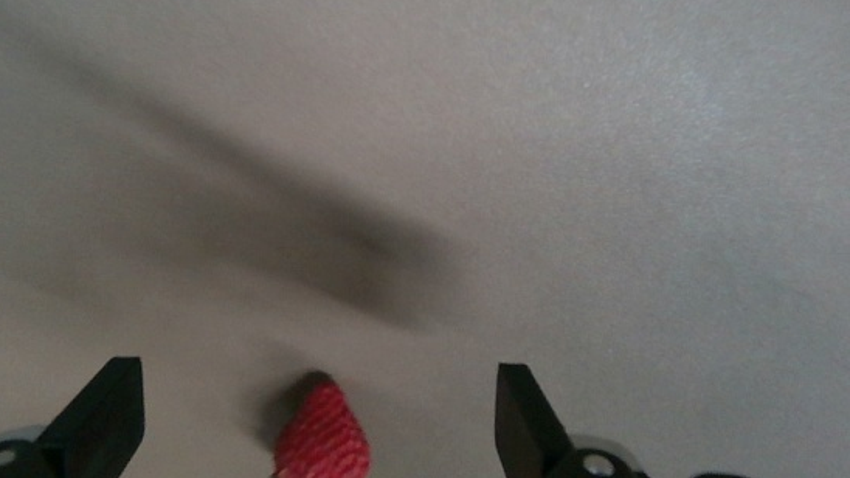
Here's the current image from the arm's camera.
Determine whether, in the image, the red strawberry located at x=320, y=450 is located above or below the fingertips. below
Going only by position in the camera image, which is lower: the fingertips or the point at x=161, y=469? the point at x=161, y=469
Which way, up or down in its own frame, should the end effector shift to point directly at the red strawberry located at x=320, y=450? down
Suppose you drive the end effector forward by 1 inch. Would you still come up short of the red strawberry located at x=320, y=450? no
